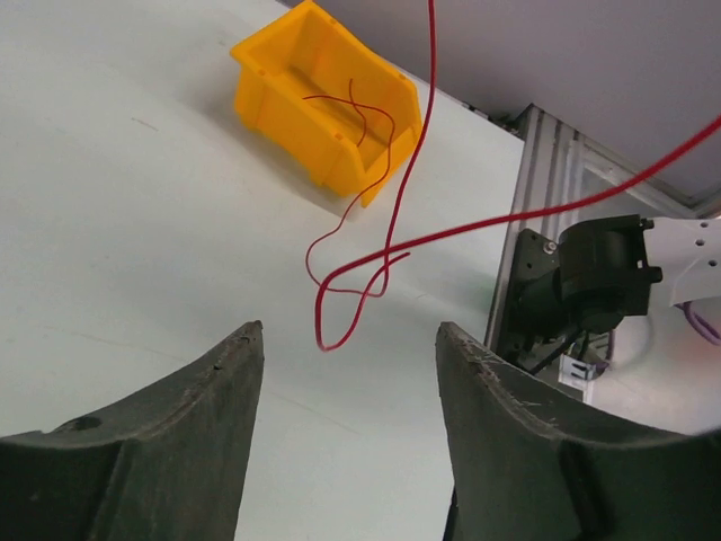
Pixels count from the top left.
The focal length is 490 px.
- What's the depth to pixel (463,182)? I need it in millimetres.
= 570
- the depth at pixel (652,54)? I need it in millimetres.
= 563
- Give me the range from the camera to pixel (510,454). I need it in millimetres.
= 78
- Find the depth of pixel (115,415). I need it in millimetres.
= 77
